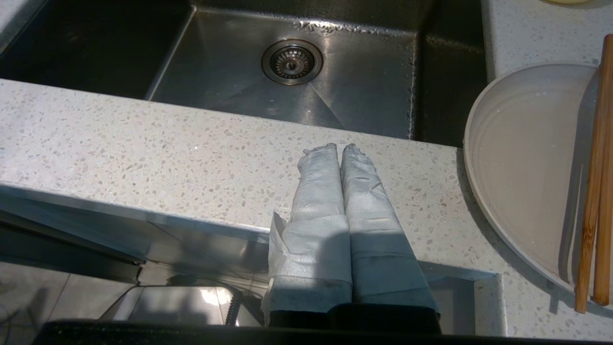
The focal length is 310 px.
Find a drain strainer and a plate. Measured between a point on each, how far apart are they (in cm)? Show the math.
Drain strainer: at (292, 60), depth ≈ 60.2 cm
Plate: at (530, 118), depth ≈ 26.0 cm
Gap across the image ≈ 27.7 cm
Depth gap = 60.2 - 26.0 = 34.2 cm
Total distance = √(gap across the image² + depth gap²) = √(27.7² + 34.2²) = 44.0 cm
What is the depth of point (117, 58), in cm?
47.9
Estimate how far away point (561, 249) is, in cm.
21.9
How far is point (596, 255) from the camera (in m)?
0.196
